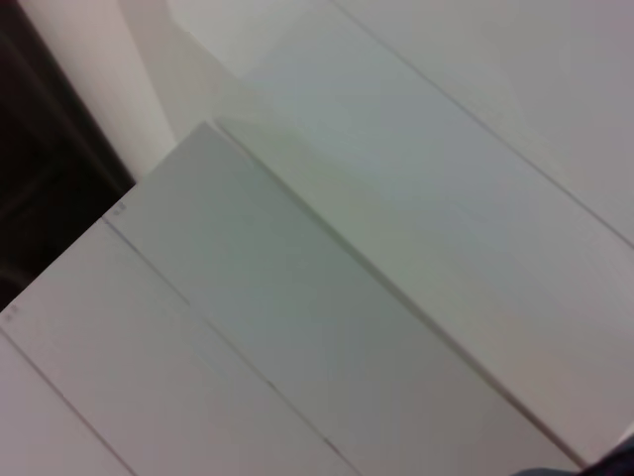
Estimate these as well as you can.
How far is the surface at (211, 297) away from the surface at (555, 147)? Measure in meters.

0.89 m

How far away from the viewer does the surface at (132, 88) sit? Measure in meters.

1.71 m

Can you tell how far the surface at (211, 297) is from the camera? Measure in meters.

1.32 m

